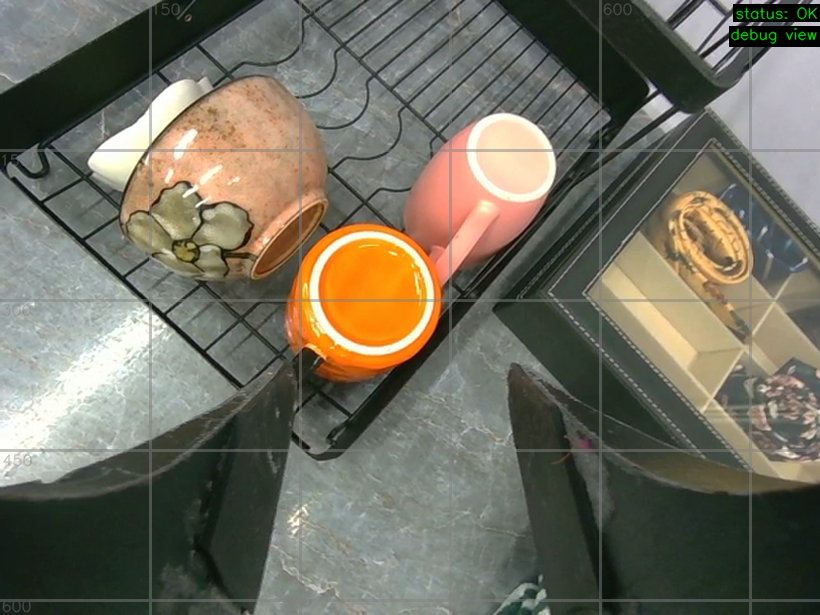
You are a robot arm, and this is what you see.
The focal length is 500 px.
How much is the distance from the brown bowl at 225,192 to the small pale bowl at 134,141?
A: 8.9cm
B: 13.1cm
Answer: A: 8.9cm
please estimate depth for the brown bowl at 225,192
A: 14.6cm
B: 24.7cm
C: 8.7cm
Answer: B: 24.7cm
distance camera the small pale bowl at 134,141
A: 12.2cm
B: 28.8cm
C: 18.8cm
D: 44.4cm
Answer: B: 28.8cm
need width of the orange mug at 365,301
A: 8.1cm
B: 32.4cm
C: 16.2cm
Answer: A: 8.1cm
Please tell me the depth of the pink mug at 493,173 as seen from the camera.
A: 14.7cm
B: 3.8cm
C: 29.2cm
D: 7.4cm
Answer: C: 29.2cm
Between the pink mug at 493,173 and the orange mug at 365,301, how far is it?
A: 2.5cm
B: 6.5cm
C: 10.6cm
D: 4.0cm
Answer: C: 10.6cm
